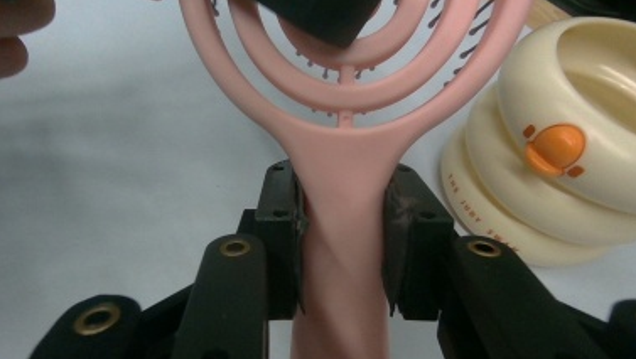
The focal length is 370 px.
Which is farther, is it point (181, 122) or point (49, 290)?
point (181, 122)

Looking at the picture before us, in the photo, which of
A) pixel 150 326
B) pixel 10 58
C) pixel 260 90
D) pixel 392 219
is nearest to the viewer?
pixel 150 326

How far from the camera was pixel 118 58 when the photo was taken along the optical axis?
9.91 inches

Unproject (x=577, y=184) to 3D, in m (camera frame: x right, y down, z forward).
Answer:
(0.103, 0.002, 0.150)

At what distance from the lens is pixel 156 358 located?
0.059 meters

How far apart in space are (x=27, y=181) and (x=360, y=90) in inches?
8.10

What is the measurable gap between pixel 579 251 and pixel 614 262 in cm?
5.5

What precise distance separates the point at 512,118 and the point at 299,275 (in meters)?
0.130

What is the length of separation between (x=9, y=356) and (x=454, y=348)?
0.613 ft

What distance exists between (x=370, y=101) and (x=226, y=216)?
0.140m

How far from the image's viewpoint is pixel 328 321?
9.1 cm

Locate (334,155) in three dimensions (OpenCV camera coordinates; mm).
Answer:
(4, -6, 86)

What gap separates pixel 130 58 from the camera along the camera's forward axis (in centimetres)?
25.3

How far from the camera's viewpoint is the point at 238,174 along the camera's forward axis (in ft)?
0.715

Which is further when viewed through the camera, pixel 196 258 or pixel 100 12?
pixel 100 12

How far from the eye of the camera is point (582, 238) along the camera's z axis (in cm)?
17.5

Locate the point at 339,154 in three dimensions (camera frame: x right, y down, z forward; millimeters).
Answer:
(5, -6, 86)

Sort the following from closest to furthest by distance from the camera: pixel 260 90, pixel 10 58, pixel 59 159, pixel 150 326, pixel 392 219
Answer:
pixel 150 326
pixel 392 219
pixel 10 58
pixel 59 159
pixel 260 90

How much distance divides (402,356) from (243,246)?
0.142m

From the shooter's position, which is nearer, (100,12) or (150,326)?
(150,326)

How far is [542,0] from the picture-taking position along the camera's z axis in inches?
16.09

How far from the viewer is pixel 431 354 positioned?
0.182m

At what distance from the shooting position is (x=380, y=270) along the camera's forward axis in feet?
0.301
